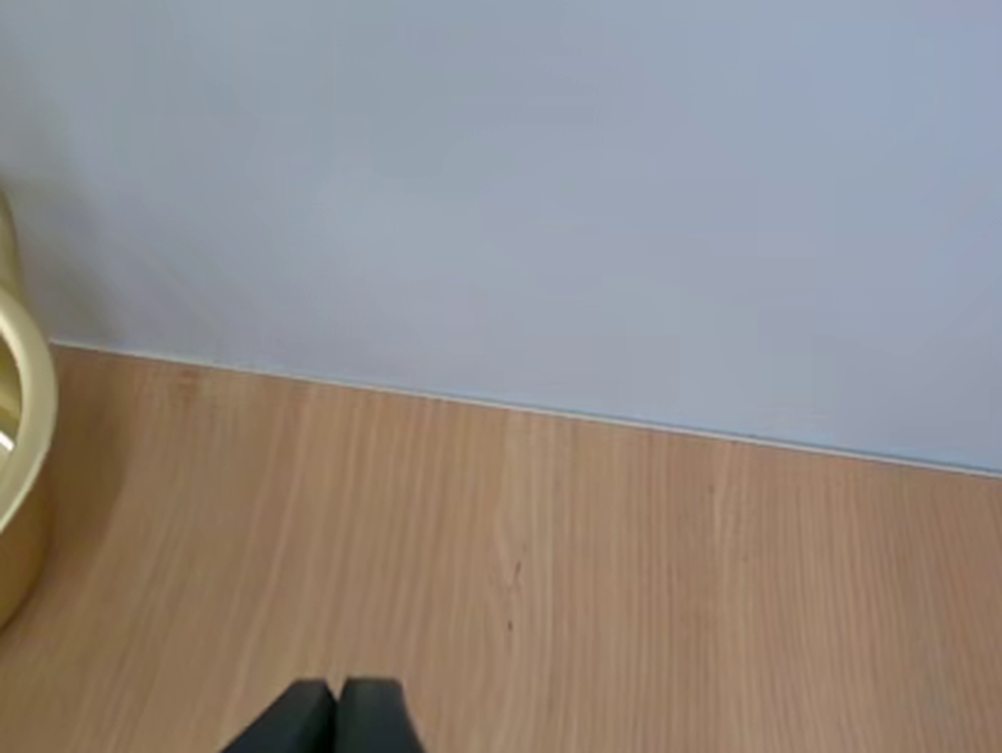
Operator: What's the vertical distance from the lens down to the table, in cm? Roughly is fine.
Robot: 30
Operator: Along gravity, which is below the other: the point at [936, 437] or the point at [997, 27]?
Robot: point at [936, 437]
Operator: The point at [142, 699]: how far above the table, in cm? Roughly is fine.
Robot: 0
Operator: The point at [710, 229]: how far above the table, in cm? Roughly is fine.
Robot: 10
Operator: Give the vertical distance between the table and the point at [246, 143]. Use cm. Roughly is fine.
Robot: 11
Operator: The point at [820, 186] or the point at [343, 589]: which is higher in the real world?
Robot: point at [820, 186]
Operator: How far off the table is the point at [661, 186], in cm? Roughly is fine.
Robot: 12
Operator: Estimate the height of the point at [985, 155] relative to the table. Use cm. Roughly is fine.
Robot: 14
